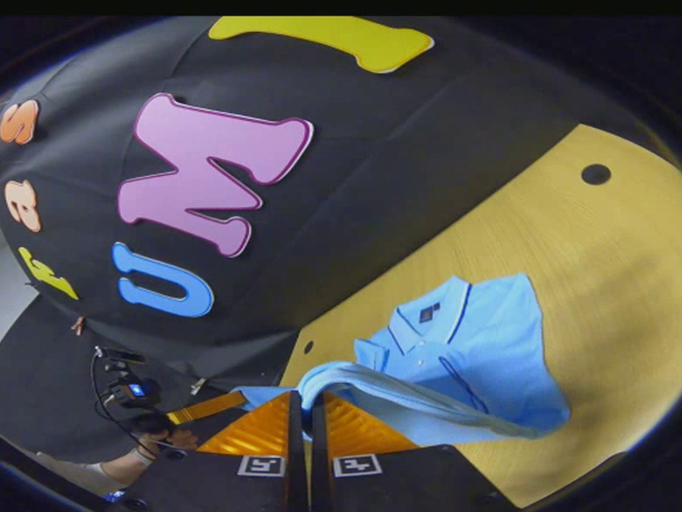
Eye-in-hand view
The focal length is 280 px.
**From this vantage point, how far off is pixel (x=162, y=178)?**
16.7 in.

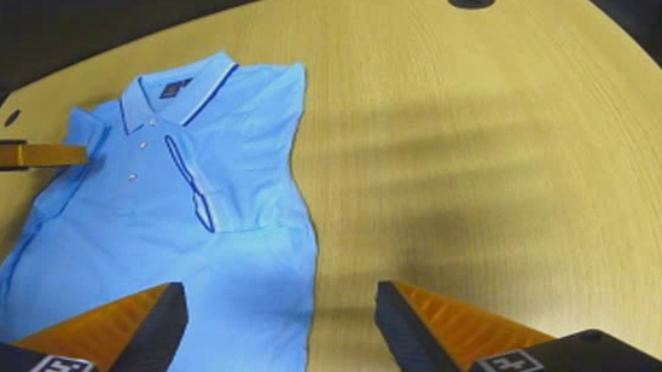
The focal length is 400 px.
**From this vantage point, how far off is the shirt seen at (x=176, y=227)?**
13.5 in.

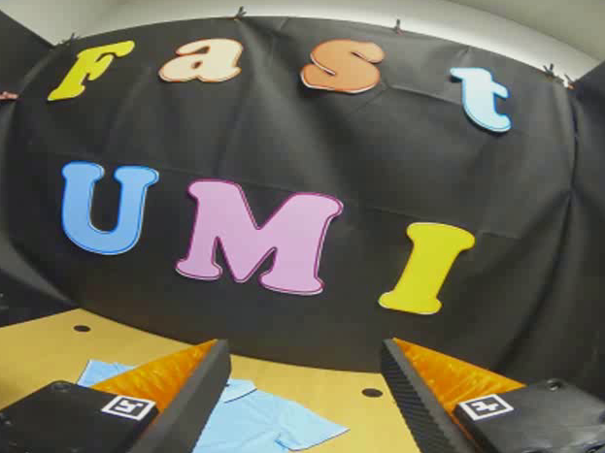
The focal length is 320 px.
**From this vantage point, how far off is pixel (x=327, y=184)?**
28.2 in.

